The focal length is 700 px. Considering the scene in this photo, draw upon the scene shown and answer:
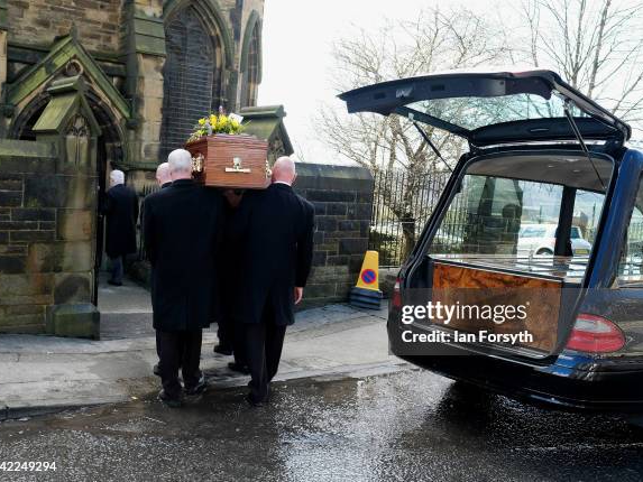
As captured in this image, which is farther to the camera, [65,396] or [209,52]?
[209,52]

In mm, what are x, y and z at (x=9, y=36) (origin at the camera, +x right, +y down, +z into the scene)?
(-6016, -3950, 13630)

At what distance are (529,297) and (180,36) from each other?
13015 mm

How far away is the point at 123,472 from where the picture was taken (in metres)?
4.10

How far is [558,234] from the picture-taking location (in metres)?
6.92

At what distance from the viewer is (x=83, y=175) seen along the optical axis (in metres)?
7.40

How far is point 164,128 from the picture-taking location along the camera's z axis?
16.0 meters

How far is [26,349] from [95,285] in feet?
4.56

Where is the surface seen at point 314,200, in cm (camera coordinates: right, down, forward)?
(-9, -55, 949)

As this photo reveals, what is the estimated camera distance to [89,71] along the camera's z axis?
45.0ft

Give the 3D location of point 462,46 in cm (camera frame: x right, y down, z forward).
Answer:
(394, -542, 1958)

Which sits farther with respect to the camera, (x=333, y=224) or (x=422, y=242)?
(x=333, y=224)

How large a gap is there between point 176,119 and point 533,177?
11.5 m

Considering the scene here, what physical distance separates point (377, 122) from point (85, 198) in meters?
13.6

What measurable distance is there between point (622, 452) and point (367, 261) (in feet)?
17.4

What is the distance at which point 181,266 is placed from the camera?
5.34 meters

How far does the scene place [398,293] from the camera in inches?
232

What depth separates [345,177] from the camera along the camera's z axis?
32.1 ft

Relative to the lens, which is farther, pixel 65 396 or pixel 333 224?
pixel 333 224

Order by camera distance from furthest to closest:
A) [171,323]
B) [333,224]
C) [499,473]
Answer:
1. [333,224]
2. [171,323]
3. [499,473]

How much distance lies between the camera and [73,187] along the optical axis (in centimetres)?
733

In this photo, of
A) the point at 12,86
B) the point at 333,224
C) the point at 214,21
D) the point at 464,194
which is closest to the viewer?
the point at 464,194

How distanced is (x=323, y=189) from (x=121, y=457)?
5776mm
